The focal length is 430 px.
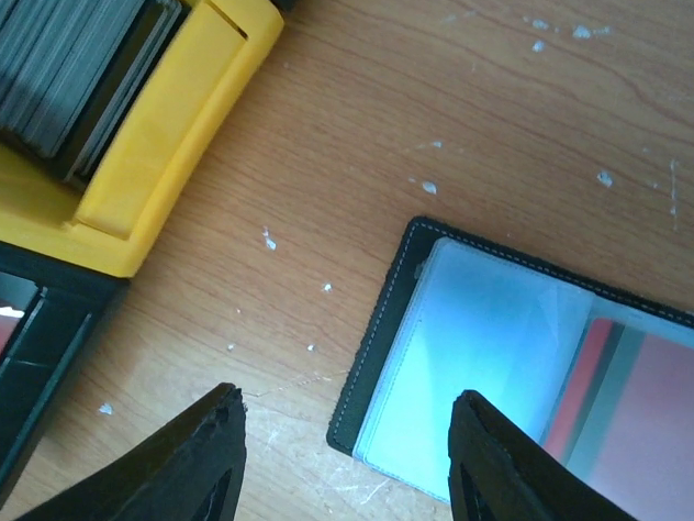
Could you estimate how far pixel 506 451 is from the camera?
65 millimetres

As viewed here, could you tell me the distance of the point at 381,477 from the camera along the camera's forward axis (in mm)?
182

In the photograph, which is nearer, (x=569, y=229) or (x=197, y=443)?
(x=197, y=443)

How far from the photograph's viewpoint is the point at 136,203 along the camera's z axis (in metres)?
0.16

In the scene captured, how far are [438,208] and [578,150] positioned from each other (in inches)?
2.33

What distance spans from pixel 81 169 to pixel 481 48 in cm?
17.7

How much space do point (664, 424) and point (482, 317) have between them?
2.96 inches

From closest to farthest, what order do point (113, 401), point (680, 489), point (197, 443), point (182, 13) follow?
point (197, 443), point (680, 489), point (182, 13), point (113, 401)

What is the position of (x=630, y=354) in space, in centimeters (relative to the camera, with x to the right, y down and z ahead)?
(10.5, 3.5, 15.7)

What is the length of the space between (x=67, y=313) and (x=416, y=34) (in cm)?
18.2

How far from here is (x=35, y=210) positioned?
0.490ft

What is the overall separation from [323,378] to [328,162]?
0.09 metres

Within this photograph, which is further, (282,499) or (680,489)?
(282,499)

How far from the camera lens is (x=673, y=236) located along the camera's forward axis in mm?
164

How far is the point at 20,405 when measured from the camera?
16.8 centimetres

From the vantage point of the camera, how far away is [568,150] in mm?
171

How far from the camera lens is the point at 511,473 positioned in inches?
2.43

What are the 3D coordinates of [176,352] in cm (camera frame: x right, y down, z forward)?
(-7.9, 4.2, 19.8)

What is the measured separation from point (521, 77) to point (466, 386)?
126mm

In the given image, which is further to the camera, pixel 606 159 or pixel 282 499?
pixel 282 499

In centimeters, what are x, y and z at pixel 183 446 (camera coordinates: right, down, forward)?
(-2.5, 2.8, 6.4)

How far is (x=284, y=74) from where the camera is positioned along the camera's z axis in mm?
190

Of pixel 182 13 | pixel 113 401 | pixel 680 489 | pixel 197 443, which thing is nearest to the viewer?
pixel 197 443
